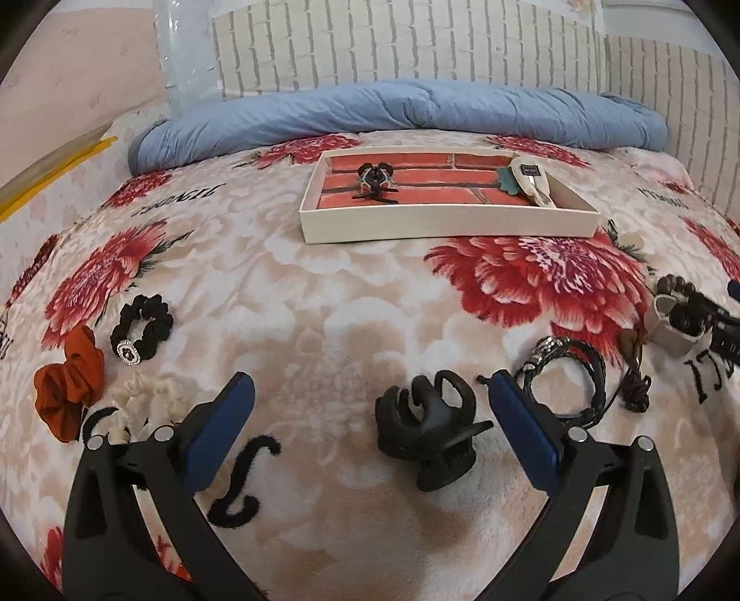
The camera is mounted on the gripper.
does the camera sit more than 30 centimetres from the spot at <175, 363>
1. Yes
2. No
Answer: 2
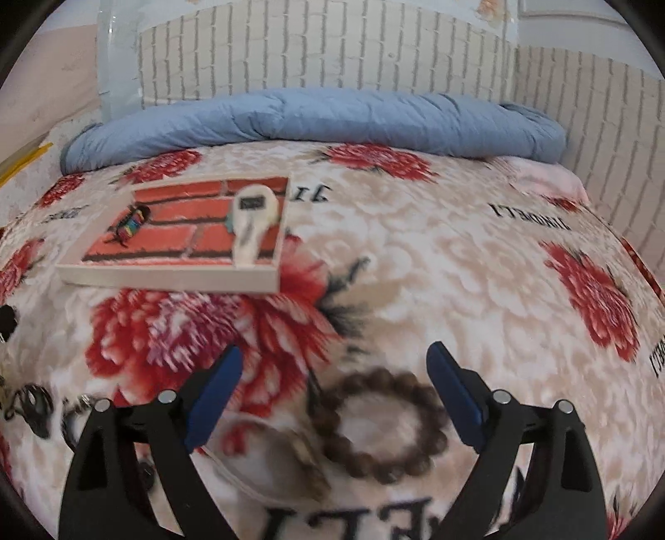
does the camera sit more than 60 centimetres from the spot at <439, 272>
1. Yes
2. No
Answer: 2
